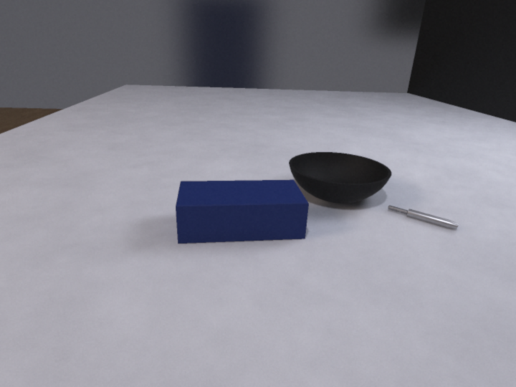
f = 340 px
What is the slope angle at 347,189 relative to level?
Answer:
68°.
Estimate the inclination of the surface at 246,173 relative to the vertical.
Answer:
90°.
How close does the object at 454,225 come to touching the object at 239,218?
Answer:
9.2 cm.
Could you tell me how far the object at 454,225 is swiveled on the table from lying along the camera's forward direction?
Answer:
54°.
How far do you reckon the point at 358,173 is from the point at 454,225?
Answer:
11.3 cm.
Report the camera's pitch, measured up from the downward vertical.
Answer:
67°.
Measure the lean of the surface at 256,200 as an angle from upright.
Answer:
89°.
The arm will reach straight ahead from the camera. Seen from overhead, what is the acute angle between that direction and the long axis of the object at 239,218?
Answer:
81°.
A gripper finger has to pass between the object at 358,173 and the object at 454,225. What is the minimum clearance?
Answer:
1.6 cm.
